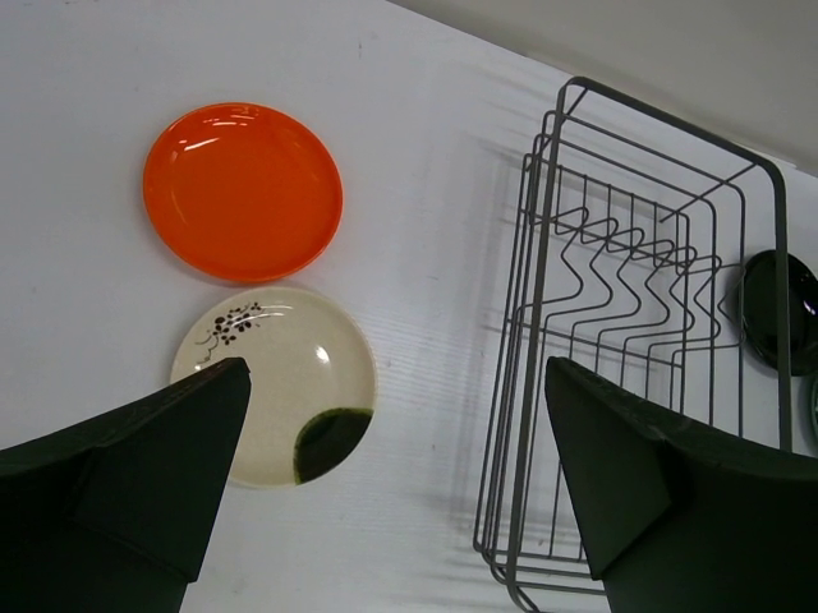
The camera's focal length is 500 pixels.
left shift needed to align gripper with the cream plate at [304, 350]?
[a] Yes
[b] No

a

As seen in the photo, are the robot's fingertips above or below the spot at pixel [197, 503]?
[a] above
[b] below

a

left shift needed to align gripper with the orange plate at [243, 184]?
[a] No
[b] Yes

b

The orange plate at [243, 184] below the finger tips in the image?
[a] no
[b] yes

a

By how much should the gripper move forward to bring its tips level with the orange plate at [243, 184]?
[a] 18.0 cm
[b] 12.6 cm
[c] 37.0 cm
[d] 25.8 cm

d

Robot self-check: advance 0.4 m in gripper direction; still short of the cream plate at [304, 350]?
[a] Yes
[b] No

b

